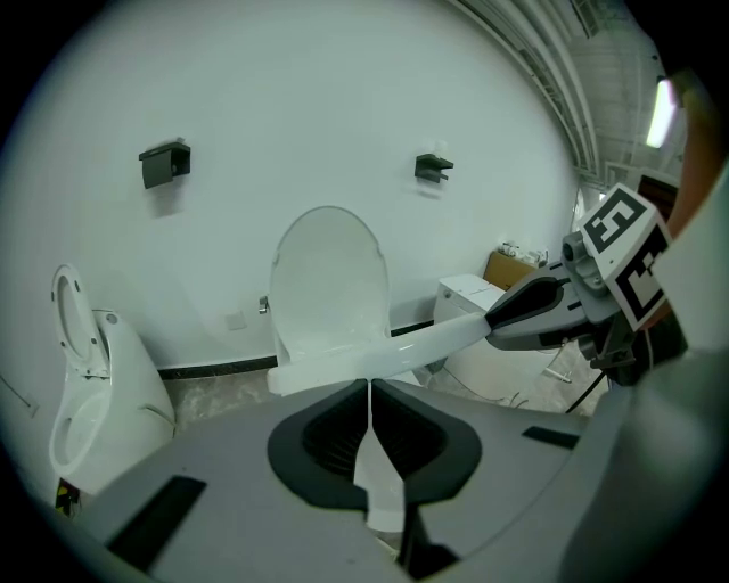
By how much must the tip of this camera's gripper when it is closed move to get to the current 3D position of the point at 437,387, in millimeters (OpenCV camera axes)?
(386, 467, 732)

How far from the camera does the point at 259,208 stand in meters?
0.553

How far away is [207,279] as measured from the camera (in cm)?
57.1

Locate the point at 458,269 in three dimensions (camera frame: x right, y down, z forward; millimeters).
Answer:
(653, -172, 1134)

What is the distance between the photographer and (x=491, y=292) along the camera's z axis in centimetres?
85.5

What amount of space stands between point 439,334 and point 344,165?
72.9 centimetres

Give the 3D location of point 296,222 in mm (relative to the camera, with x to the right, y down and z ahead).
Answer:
(-172, -176, 392)

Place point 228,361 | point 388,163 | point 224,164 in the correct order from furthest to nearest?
point 228,361 → point 388,163 → point 224,164

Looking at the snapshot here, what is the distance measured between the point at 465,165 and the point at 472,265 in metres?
0.703

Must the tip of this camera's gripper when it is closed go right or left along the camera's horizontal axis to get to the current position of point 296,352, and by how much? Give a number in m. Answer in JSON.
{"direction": "left", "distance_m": 0.205}

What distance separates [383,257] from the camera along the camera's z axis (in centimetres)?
50.9

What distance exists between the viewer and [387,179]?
0.688m

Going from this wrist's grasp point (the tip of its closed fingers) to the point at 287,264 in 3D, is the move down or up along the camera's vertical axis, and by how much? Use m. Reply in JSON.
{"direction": "up", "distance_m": 0.125}

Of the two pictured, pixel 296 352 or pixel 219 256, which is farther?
pixel 219 256

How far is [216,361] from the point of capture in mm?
722

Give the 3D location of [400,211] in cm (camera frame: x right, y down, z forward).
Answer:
(16.5, -40.0, 78.3)

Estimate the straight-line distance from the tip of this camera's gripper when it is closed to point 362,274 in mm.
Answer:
404

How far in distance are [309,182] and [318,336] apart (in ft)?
1.871

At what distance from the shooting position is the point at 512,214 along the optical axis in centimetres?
114.0

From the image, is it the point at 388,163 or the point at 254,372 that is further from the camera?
the point at 254,372

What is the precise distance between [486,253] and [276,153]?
4.845 feet

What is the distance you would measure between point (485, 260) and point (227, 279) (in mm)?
1678

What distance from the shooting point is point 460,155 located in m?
0.752

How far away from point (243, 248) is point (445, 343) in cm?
75.0

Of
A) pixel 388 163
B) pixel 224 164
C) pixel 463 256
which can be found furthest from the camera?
pixel 463 256

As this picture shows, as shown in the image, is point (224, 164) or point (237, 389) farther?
point (237, 389)

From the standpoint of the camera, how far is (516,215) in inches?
46.17
